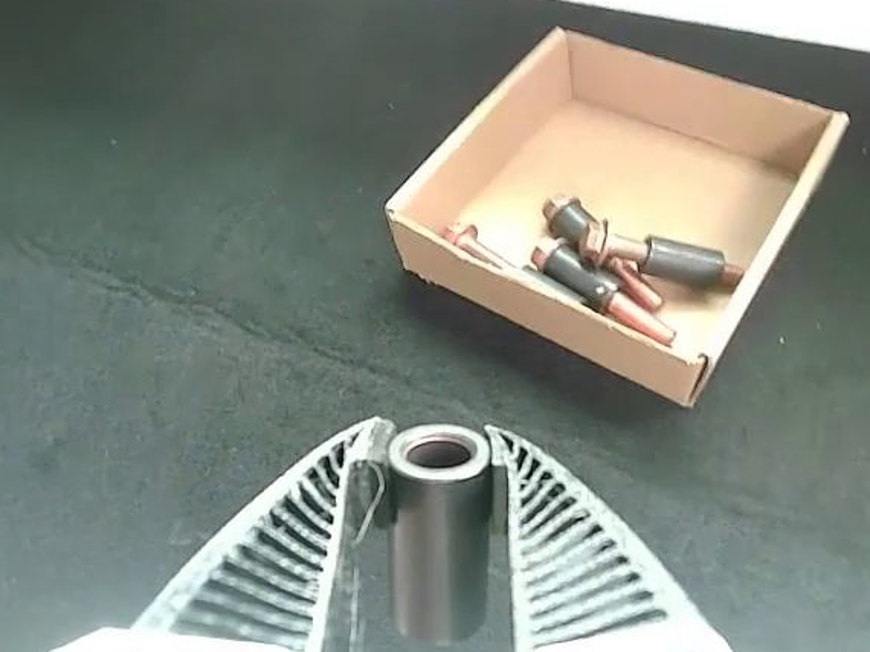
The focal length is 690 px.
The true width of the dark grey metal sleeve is 0.7in.
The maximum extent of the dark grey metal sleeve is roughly 1.6in.
